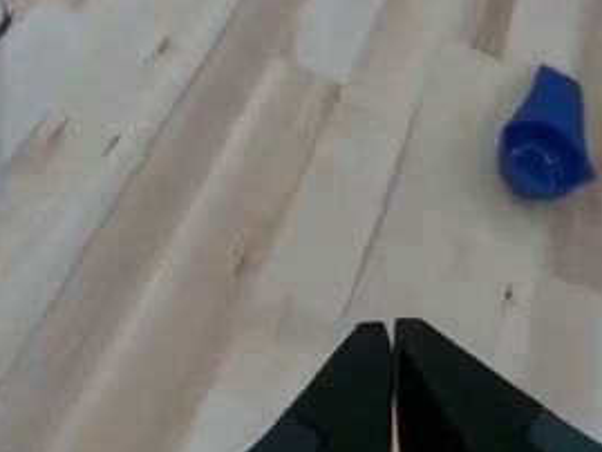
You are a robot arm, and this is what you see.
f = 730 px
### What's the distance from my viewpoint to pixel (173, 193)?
Approximately 360 millimeters.

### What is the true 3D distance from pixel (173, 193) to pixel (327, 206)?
Approximately 79 millimeters.

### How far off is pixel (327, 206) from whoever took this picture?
Approximately 377 millimeters.

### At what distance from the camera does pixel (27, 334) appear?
Approximately 305 millimeters.

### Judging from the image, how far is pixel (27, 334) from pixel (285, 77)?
Approximately 205 millimeters.

